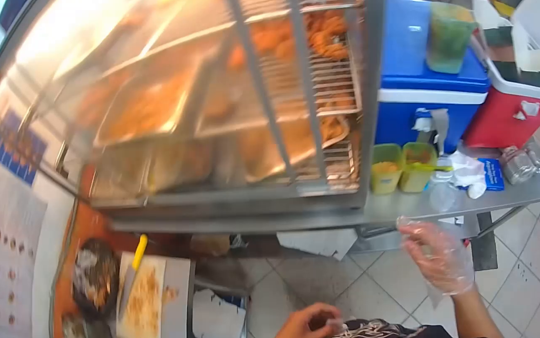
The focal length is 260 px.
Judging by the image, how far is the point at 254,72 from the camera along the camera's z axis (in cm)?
54.9

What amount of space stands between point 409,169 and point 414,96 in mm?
233

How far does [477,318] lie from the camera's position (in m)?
0.26

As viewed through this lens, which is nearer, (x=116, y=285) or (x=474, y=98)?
(x=474, y=98)

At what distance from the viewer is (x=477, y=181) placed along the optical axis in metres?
0.62

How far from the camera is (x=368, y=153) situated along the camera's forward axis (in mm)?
507

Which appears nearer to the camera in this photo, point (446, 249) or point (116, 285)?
point (446, 249)

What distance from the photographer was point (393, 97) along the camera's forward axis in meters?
0.50

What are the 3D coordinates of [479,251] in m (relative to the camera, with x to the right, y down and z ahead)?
(1.242, 0.498, 1.112)

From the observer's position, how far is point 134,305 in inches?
30.30

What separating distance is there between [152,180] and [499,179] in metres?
1.16

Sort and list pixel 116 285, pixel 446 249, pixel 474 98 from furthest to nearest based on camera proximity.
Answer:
pixel 116 285 → pixel 474 98 → pixel 446 249

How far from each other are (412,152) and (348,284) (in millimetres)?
971

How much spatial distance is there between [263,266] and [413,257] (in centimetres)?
129.5

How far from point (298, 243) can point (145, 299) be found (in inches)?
33.72

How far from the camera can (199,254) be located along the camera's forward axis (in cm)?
148.3

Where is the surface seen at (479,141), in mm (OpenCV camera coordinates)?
(725, -109, 680)

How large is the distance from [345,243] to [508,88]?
3.578 feet

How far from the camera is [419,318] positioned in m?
1.04

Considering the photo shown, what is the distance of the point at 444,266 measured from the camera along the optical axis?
30.4cm

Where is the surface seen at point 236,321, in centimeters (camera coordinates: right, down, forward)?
(-22.2, 81.4, 122.6)

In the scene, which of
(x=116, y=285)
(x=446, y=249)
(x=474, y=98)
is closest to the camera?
(x=446, y=249)
